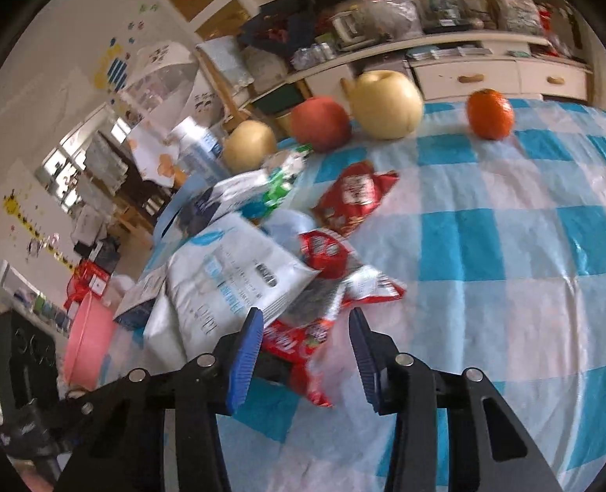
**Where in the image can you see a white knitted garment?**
I can't spot any white knitted garment.

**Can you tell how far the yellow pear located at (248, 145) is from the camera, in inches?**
11.7 inches

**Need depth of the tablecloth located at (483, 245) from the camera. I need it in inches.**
4.7 inches

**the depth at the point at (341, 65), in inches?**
36.6 inches

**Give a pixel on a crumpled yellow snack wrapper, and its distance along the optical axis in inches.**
This image doesn't seem to have a crumpled yellow snack wrapper in it.

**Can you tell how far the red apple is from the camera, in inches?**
9.8 inches

